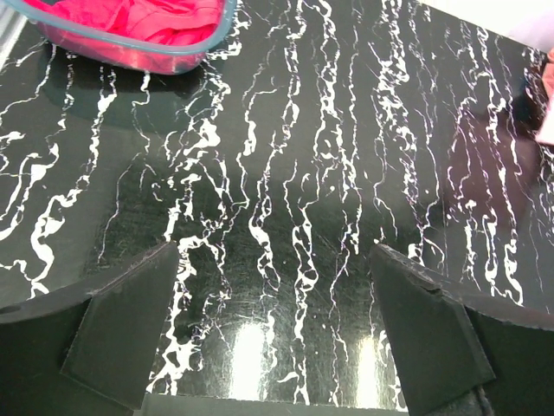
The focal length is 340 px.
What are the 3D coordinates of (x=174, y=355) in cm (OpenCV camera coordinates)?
(-10.3, 14.3, 33.3)

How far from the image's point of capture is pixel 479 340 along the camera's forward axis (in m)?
0.070

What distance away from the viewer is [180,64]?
38.7cm

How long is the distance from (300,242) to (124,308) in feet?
1.055

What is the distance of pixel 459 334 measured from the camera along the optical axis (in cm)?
7.8

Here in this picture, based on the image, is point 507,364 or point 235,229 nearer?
point 507,364

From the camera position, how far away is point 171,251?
0.142 metres

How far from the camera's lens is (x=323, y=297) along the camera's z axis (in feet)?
1.303

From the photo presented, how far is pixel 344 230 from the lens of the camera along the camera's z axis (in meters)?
0.435

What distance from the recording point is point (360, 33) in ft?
1.863

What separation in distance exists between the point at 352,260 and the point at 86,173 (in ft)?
1.067

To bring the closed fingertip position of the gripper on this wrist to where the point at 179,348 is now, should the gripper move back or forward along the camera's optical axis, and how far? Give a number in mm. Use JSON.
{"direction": "forward", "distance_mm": 187}

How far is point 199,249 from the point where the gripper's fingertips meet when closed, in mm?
241

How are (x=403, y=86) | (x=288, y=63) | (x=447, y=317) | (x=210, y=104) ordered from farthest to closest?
(x=403, y=86), (x=288, y=63), (x=210, y=104), (x=447, y=317)

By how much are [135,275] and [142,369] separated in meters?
0.033

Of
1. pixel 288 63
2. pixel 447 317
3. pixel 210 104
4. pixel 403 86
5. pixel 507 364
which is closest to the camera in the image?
pixel 507 364

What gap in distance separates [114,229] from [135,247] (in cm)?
2.9

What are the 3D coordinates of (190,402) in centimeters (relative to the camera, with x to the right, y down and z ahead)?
(-8.5, 18.6, 32.5)

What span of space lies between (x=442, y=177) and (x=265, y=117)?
287 mm

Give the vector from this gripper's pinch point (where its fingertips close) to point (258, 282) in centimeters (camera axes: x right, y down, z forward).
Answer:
(-2.1, 6.1, 23.2)

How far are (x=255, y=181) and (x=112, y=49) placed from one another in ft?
0.696

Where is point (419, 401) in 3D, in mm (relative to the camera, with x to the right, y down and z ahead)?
(42, 57, 100)

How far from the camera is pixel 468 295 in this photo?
0.291 ft

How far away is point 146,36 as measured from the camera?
0.399m

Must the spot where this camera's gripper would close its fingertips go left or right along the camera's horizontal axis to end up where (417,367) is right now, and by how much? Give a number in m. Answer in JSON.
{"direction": "right", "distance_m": 0.044}

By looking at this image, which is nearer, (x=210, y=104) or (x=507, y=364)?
(x=507, y=364)

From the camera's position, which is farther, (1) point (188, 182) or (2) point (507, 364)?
(1) point (188, 182)
